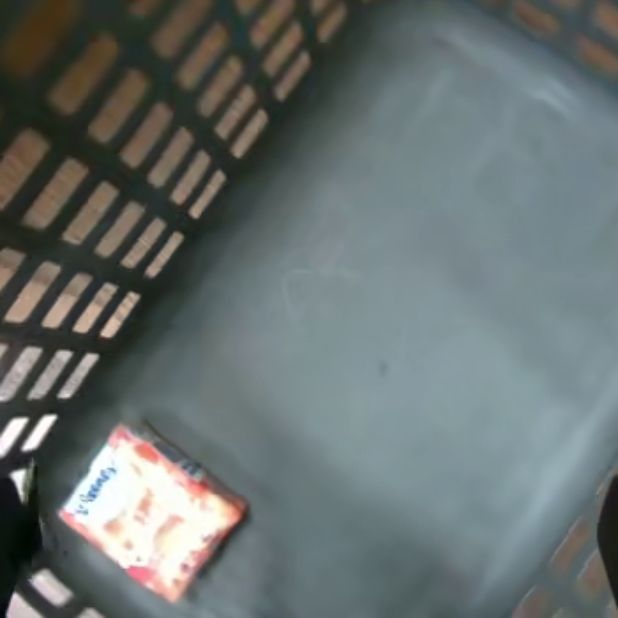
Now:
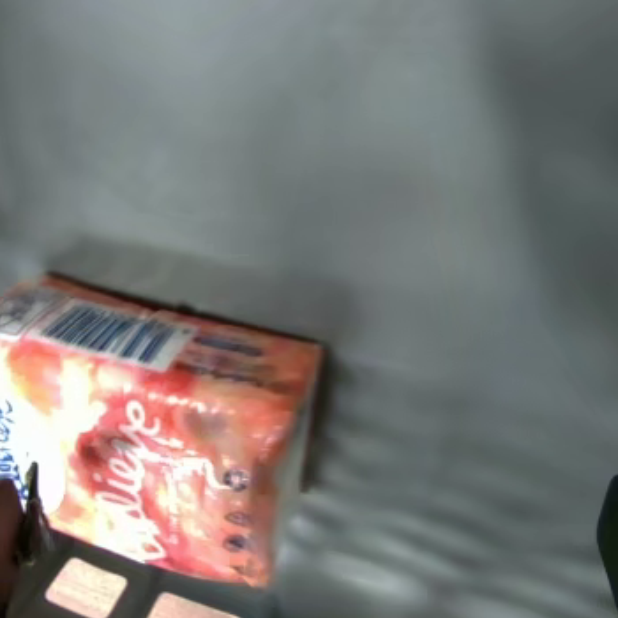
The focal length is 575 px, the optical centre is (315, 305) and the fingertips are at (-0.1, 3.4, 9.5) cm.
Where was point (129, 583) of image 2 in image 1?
[74, 597]
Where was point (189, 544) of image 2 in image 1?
[161, 562]
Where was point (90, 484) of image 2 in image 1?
[134, 517]
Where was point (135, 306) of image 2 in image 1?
[180, 452]
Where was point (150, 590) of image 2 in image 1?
[82, 604]
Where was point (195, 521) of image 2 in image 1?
[174, 551]
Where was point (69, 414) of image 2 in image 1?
[149, 481]
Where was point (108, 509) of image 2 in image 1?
[133, 532]
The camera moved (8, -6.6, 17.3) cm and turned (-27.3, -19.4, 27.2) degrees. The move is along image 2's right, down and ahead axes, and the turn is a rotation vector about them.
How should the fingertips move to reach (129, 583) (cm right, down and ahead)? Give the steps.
Match in image 1: (74, 597)
Lens distortion: small
Without the rotation = (74, 597) rotated by (27.3, 19.4, -27.2) degrees = (366, 323)
Shift in y = 323 - 583 = -260 px
Pixels from centre = 323 - 305 = 18 px
Depth = (focal length × move down - pixels from centre × move ahead) / shift = (575 × (-6.6) - 18 × 17.3) / (-260) = (-3795 - 311.4) / (-260) = -4106.4 / (-260) = 15.8 cm
Right of the camera = (x - centre x) × depth / focal length = (129 - 315) × 15.8 / 575 = -5.1 cm
Down from the camera = (y - centre y) × depth / focal length = (583 - 305) × 15.8 / 575 = 7.6 cm
Offset = (right, down, depth) - fingertips = (-5.1, 7.6, 15.8) - (-0.1, 3.4, 9.5) = (-5.0, 4.2, 6.3) cm
Between the fingers? no
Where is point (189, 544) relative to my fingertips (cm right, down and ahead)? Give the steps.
Match in image 1: (161, 562)
Lens distortion: small
Without the rotation = (161, 562) rotated by (27.3, 19.4, -27.2) degrees = (420, 272)
Shift in y = 272 - 544 = -272 px
Pixels from centre = 272 - 305 = -33 px
Depth = (focal length × move down - pixels from centre × move ahead) / shift = (575 × (-6.6) - (-33) × 17.3) / (-272) = (-3795 - (-570.9)) / (-272) = -3224.1 / (-272) = 11.9 cm
Right of the camera = (x - centre x) × depth / focal length = (189 - 315) × 11.9 / 575 = -2.6 cm
Down from the camera = (y - centre y) × depth / focal length = (544 - 305) × 11.9 / 575 = 4.9 cm
Offset = (right, down, depth) - fingertips = (-2.6, 4.9, 11.9) - (-0.1, 3.4, 9.5) = (-2.5, 1.5, 2.4) cm
Between the fingers? no
